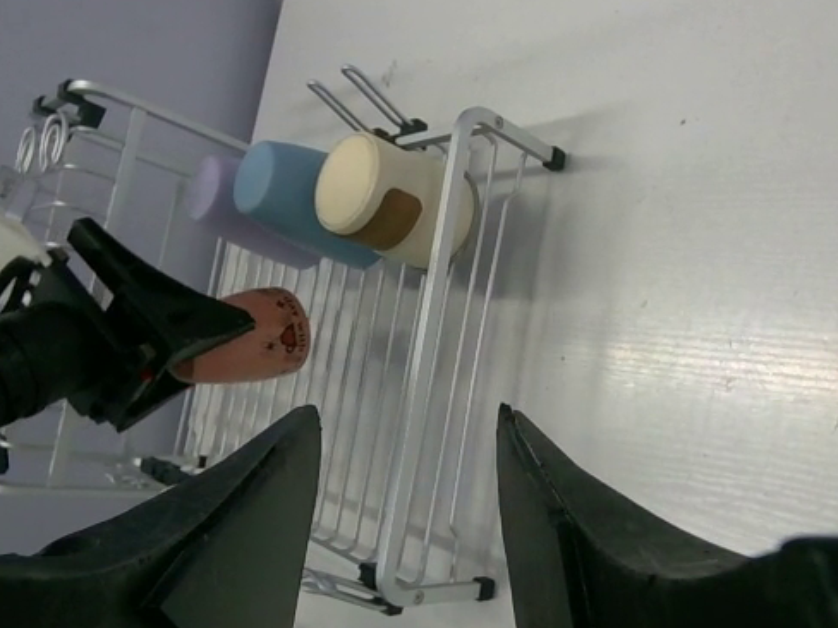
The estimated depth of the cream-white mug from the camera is 40 centimetres.
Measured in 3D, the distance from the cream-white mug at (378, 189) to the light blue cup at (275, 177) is 9 centimetres.
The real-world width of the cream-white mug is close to 8 centimetres.
